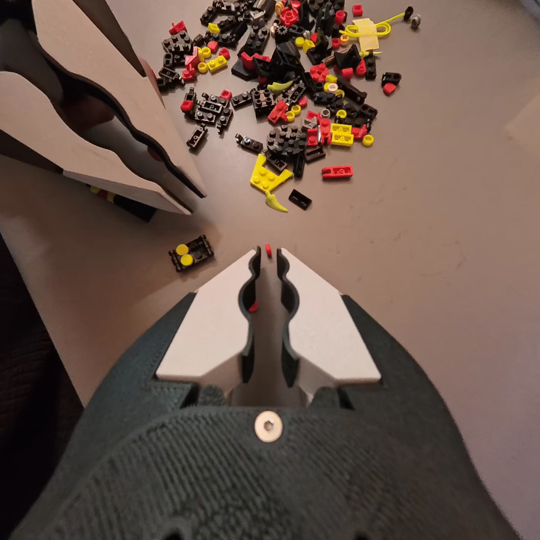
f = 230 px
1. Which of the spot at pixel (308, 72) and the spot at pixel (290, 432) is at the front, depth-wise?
The spot at pixel (290, 432) is closer to the camera.
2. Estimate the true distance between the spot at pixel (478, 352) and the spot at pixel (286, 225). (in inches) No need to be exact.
Close to 6 inches.
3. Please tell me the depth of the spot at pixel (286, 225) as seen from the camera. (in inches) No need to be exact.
7 inches from the camera.
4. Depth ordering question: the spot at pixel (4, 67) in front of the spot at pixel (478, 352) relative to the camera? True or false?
True
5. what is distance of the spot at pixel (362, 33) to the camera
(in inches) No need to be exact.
Looks like 8 inches.
